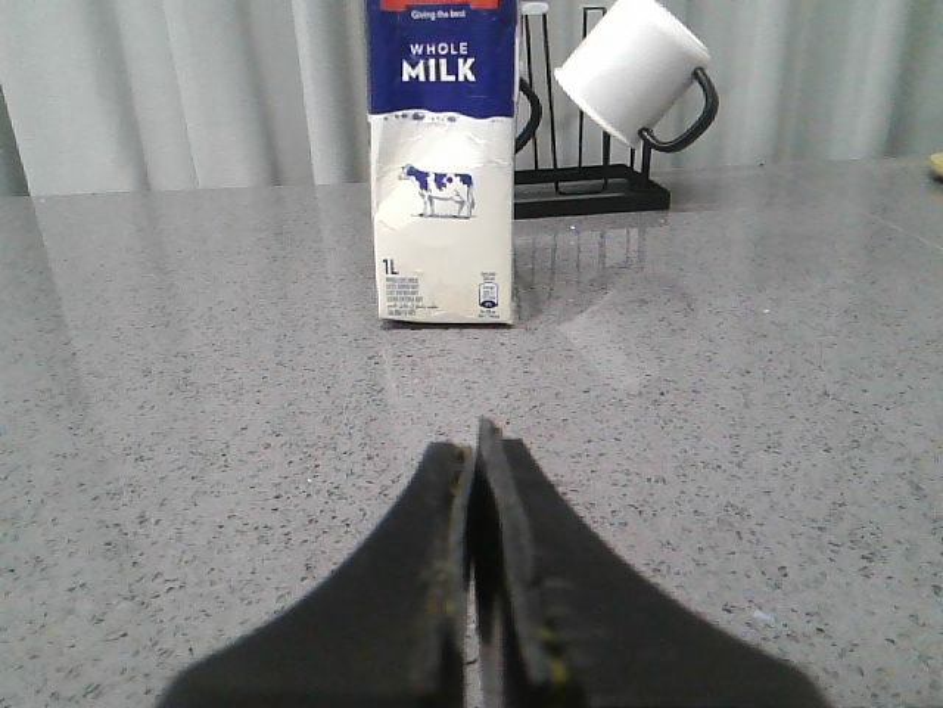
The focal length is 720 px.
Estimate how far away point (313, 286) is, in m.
0.47
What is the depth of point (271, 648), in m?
0.06
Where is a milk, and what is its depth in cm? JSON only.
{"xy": [444, 164], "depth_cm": 35.8}
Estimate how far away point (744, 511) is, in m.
0.24
